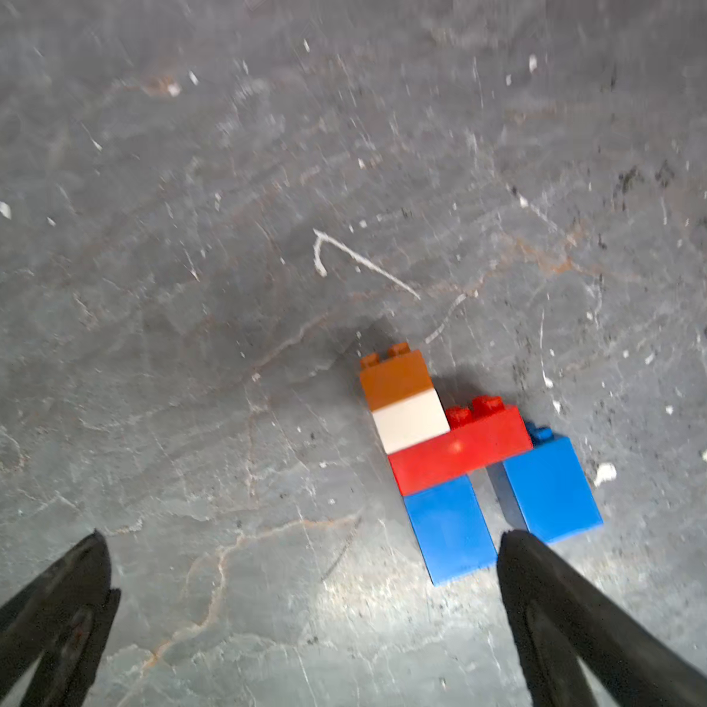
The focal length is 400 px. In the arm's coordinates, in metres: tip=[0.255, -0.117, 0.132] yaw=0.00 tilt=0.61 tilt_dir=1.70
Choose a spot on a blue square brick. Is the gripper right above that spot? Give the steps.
Blue square brick: at (448, 524)
Where the gripper would land: (328, 471)
Gap right in the picture ≈ 0.055 m
Gap up in the picture ≈ -0.015 m
Picture right, in the arm's axes = (cos(yaw), sin(yaw)) = (cos(0.00), sin(0.00)) = (1.000, 0.000)
Picture up, in the arm's axes = (-sin(yaw), cos(yaw)) = (0.000, 1.000)
Move = gap right * picture right + gap up * picture up = 0.055 * (1.000, 0.000) + (-0.015) * (0.000, 1.000) = (0.055, -0.015) m
Target = tip + move = (0.255, -0.117) + (0.055, -0.015) = (0.310, -0.132) m
Length of the move = sqrt(0.055^2 + (-0.015)^2) = 0.057 m
Lined up (within 0.02 m)? 0.057 >= 0.02, so no
